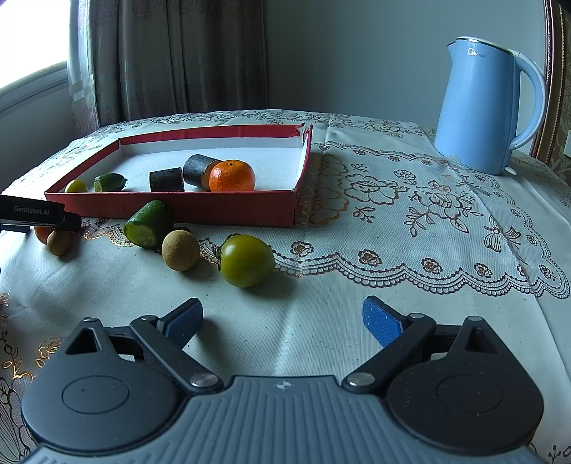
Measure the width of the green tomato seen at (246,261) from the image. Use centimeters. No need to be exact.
About 3cm.

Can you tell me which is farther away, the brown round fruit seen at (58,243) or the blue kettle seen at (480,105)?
The blue kettle is deeper.

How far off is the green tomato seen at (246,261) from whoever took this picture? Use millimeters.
158mm, roughly.

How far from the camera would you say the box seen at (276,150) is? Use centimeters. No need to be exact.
The depth is 35cm.

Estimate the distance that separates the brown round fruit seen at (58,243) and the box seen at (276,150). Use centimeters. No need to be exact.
Looks like 29cm.

